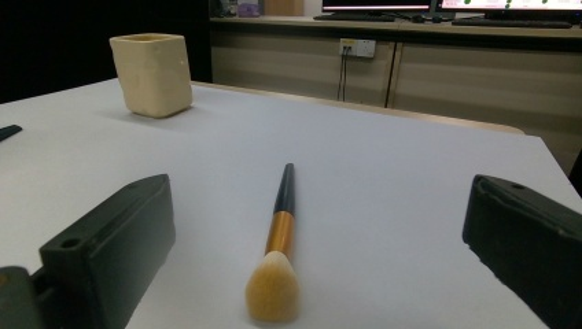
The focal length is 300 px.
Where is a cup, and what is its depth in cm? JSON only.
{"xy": [150, 54], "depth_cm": 39.4}
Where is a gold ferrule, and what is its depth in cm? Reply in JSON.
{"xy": [279, 243], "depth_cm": 19.1}
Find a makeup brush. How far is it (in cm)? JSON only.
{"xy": [272, 291], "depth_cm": 15.7}
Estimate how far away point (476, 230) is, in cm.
8.2
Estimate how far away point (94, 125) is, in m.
0.418
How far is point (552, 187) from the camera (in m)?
0.281
